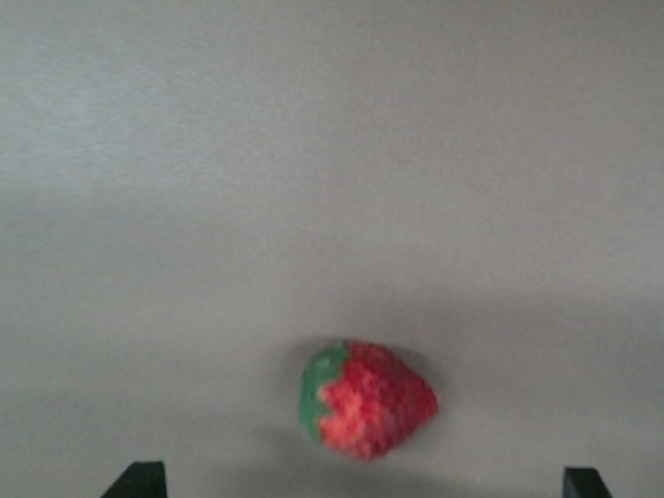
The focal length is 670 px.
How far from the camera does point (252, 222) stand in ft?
0.678

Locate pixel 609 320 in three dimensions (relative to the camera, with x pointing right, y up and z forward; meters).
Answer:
(0.084, -0.022, 0.194)

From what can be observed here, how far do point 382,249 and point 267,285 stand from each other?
0.036 metres

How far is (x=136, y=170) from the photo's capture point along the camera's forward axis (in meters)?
0.210

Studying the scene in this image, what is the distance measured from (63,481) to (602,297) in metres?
0.173

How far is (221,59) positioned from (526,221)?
0.104 metres

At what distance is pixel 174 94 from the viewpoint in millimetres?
208

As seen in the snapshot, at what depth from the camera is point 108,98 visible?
0.210m

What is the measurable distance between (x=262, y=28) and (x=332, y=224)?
0.205 ft

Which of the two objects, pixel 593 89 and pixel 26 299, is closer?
pixel 593 89

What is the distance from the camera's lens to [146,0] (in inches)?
8.18

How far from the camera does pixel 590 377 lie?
0.642 feet

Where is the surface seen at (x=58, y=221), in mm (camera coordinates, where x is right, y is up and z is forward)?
(-82, 9, 214)

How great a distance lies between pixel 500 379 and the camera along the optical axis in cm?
19.9

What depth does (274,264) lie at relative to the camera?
0.677 ft

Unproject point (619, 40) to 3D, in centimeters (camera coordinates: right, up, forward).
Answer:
(8.6, 6.3, 19.1)

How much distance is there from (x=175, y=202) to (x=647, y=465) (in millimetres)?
164

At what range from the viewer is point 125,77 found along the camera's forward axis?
209 mm

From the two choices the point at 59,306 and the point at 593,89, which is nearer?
the point at 593,89
